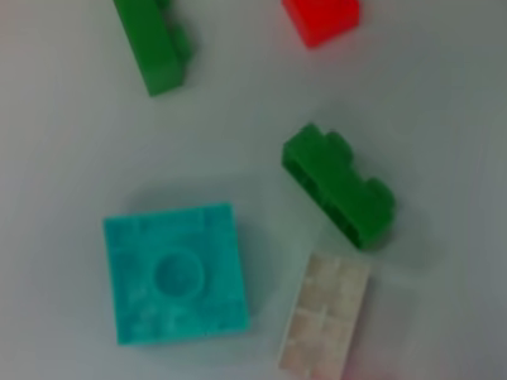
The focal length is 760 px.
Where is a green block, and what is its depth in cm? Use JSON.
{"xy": [319, 158], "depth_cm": 18.8}
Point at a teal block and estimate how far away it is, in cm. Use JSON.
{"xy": [176, 265], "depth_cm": 18.7}
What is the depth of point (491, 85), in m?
0.206
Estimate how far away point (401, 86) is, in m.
0.205
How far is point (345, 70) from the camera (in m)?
0.205
